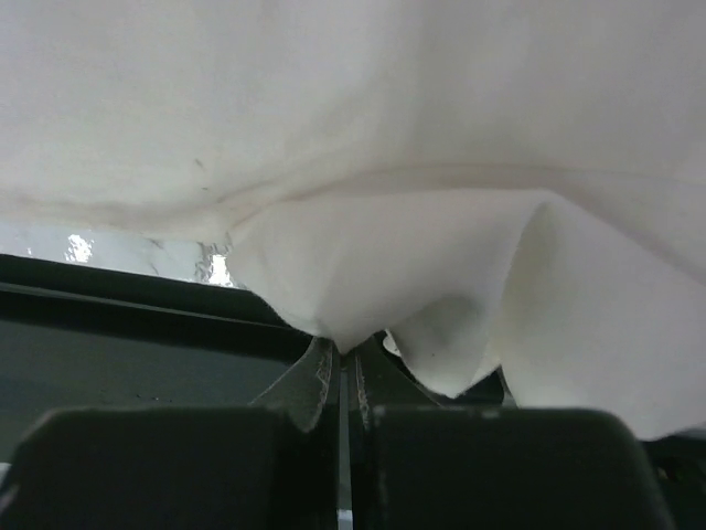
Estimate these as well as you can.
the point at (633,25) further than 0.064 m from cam yes
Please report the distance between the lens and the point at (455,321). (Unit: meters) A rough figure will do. 0.15 m
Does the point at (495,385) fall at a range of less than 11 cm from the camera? no
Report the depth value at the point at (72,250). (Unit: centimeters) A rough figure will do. 16 cm
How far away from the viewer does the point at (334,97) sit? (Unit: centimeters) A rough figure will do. 12 cm
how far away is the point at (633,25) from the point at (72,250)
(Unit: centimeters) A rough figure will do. 19 cm
